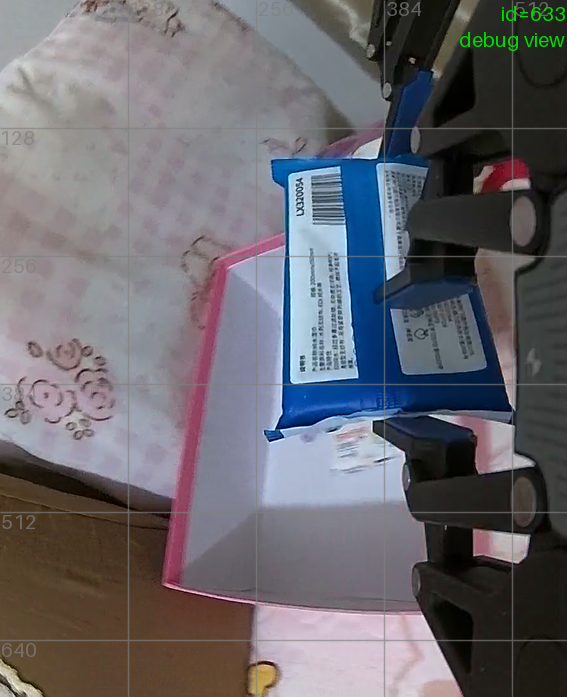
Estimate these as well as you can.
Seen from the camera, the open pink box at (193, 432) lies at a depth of 14.2 inches.
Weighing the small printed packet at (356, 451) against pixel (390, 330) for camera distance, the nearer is pixel (390, 330).
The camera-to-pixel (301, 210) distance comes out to 6.6 inches.
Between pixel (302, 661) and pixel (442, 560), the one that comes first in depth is pixel (442, 560).
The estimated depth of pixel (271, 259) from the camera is 17.0 inches.
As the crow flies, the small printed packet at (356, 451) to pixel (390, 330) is 9.6 inches.
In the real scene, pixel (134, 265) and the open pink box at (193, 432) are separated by 5.7 inches, point to point.
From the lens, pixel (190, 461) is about 13.8 inches away.
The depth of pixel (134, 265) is 14.9 inches.
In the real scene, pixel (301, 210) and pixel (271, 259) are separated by 10.5 inches, point to point.
